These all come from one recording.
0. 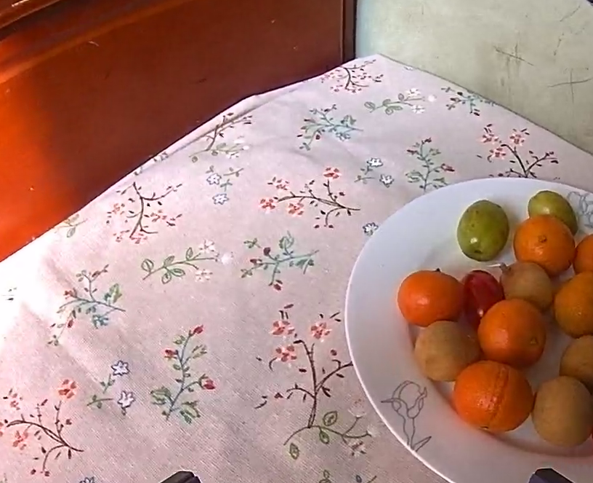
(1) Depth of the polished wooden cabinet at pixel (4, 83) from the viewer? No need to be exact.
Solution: Roughly 28 centimetres.
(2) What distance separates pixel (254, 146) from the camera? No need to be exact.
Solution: Roughly 37 centimetres.
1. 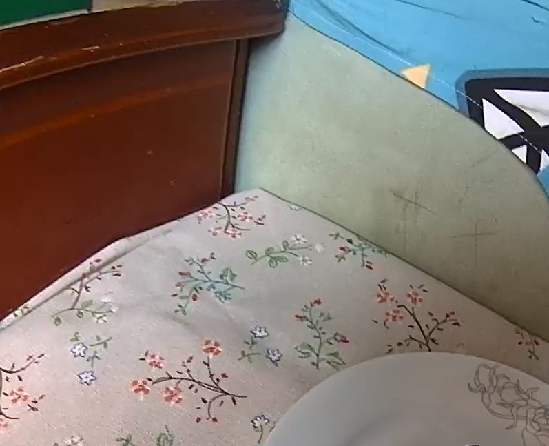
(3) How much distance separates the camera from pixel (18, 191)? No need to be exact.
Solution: Roughly 27 centimetres.
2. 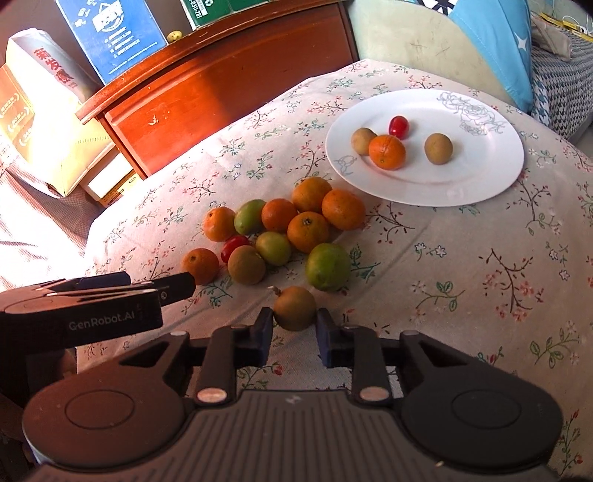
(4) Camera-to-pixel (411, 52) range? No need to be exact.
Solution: Roughly 32 centimetres.
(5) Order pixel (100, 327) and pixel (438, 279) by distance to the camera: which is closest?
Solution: Pixel (100, 327).
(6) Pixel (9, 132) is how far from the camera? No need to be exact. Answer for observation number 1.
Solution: Roughly 25 centimetres.
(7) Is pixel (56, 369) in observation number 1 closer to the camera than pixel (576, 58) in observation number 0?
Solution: Yes.
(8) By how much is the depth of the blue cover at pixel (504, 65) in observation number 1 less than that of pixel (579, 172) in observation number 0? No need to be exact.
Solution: 6 centimetres.
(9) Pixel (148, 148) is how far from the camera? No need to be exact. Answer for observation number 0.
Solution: Roughly 38 centimetres.
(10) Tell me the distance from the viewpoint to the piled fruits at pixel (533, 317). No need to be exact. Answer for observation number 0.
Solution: Roughly 22 centimetres.
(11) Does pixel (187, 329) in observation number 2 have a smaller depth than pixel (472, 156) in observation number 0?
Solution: Yes.
